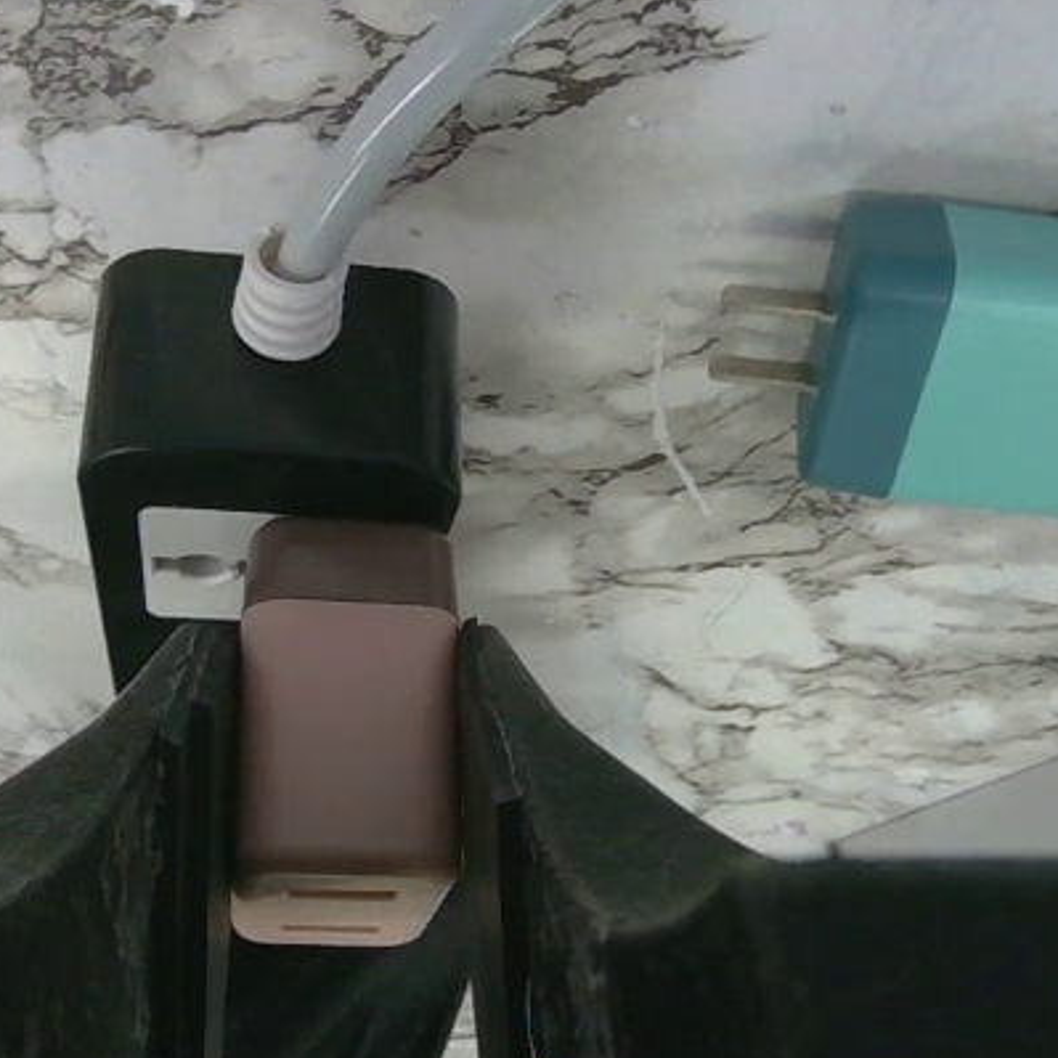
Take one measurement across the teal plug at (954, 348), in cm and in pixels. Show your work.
Actual size ≈ 4.3 cm
Edge pixels: (934, 502), (974, 208)
Size in pixels = √((974 − 934)² + (502 − 208)²) = 297 px
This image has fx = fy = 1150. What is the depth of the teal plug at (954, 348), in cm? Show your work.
Distance = focal length × actual size / size in pixels = 1150 × 4.3 / 297 = 16.6 cm
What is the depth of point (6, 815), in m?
0.09
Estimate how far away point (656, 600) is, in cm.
23.9
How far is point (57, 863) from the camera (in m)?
0.07
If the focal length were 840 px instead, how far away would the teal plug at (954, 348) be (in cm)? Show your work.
Distance = focal length × actual size / size in pixels = 840 × 4.3 / 297 = 12.2 cm
